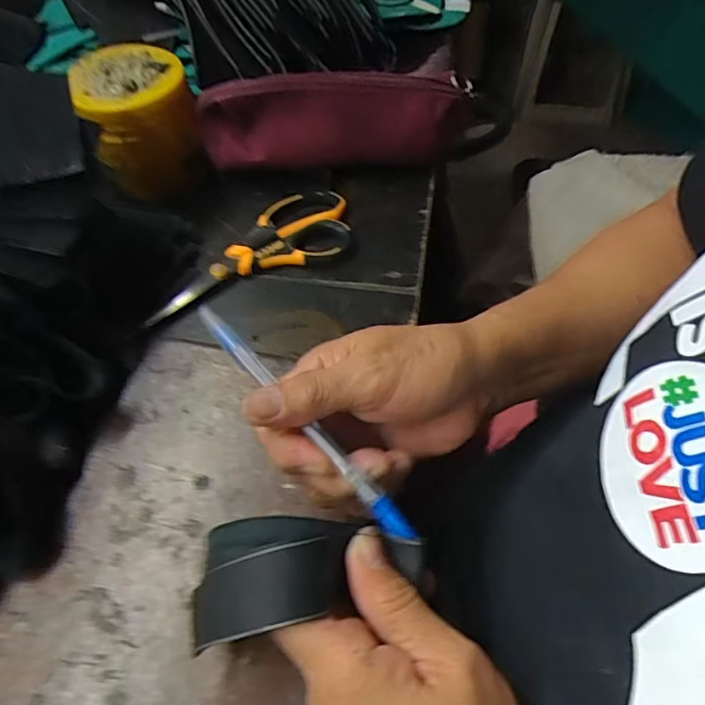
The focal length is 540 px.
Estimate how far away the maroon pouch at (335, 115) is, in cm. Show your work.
Opposite edges: (201, 124), (472, 115)
Physical span parallel to the image plane: about 22.7 cm
Apparent span = sqrt((472 - 201)^2 + (124 - 115)^2) = 271 px
Distance = focal length * physical span / apparent span = 540 * 22.7 / 271 = 45.2 cm
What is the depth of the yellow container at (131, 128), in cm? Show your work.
Opposite edges: (137, 43), (137, 199)
Physical span parallel to the image plane: about 13.3 cm
Apparent span = 199 - 43 = 156 px
Distance = focal length * physical span / apparent span = 540 * 13.3 / 156 = 46.0 cm
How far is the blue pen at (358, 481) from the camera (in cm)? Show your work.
Opposite edges: (205, 307), (410, 542)
Physical span parallel to the image plane: about 14.1 cm
Apparent span = sqrt((410 - 205)^2 + (542 - 307)^2) = 312 px
Distance = focal length * physical span / apparent span = 540 * 14.1 / 312 = 24.4 cm
